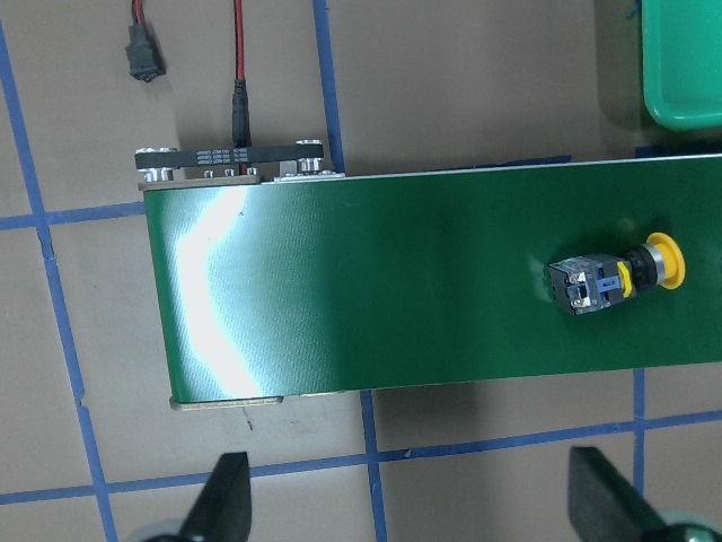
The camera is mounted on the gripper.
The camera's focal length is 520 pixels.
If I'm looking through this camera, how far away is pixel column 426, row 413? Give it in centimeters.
I'd estimate 45.7 cm.
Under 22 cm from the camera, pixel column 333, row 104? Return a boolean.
false
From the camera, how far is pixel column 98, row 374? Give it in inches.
17.3 in, roughly.
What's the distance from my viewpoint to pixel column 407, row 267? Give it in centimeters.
35.5 cm, roughly.
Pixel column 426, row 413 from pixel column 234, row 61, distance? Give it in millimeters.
Close to 327 mm.
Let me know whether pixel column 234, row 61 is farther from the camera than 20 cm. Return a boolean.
true
